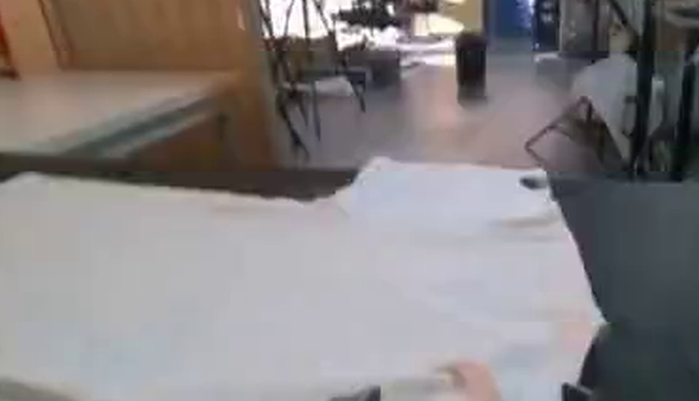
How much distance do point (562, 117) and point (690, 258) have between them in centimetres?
345.9

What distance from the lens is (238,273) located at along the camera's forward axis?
0.43 metres

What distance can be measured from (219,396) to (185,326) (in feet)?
0.25

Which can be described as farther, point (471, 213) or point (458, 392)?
point (471, 213)

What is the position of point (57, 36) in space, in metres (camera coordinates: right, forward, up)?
(-0.703, 1.660, 0.394)

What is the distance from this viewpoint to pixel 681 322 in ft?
1.07

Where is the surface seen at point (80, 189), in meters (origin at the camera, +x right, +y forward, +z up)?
(-0.249, 0.623, 0.009)

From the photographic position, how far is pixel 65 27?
5.395 ft

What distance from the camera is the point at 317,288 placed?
15.80 inches

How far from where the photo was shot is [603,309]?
34.5 cm

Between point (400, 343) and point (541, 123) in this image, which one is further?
point (541, 123)

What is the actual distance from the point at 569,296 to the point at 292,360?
17.1 cm

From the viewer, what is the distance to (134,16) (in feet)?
5.18

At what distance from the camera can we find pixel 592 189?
509mm

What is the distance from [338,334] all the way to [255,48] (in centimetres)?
90.8

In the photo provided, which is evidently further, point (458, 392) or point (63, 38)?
point (63, 38)

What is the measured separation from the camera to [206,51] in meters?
1.53

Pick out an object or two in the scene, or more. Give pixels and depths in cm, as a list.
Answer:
- T-shirt (217, 279): 42.4 cm
